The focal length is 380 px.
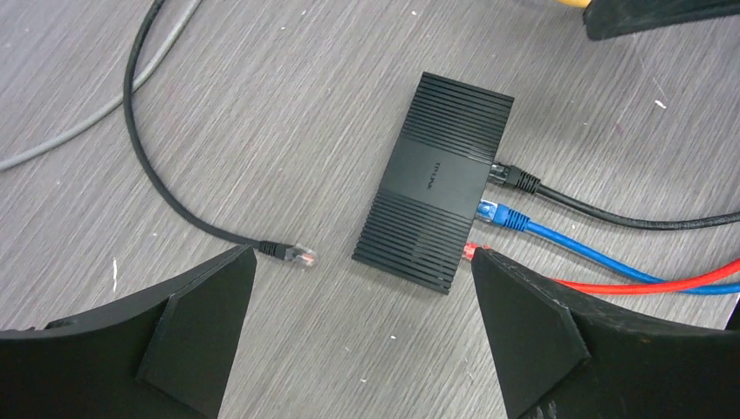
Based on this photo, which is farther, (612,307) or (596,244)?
(596,244)

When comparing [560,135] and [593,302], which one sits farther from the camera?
[560,135]

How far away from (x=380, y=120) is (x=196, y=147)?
14.7 cm

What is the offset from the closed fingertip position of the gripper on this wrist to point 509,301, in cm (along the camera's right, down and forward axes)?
(4.6, 1.0, -3.4)

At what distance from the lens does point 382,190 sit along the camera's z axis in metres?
0.25

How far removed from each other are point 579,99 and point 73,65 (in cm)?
41.8

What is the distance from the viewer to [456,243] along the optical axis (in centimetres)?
23.7

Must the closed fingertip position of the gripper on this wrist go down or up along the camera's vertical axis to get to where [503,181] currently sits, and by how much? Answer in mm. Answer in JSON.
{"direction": "up", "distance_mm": 38}

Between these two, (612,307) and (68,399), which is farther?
(612,307)

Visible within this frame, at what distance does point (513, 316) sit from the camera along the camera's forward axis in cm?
11.1

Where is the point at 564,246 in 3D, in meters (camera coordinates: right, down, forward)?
(0.132, 0.025, 0.255)

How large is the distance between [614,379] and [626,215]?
0.23 meters

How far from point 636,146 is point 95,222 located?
0.41m

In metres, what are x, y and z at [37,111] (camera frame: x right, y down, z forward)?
(-0.284, -0.084, 0.319)

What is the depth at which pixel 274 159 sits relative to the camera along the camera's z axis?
11.38 inches

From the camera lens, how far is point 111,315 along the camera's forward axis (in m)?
0.08

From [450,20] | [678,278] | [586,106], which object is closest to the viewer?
[678,278]

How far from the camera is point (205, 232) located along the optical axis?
0.919 ft

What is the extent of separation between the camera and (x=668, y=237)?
250mm

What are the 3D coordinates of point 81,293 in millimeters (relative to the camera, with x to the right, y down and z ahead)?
(-218, 63, 283)

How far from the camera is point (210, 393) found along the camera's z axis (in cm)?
11.0

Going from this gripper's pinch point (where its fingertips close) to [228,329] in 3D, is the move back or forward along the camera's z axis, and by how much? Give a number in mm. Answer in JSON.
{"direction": "back", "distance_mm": 26}

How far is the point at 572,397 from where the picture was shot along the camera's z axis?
8.0 centimetres

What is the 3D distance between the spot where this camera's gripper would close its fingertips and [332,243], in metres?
0.12

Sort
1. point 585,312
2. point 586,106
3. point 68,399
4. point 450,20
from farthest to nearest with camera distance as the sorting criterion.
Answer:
point 450,20 > point 586,106 > point 585,312 > point 68,399

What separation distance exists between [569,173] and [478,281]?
16.3 centimetres

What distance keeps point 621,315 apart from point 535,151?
21.0cm
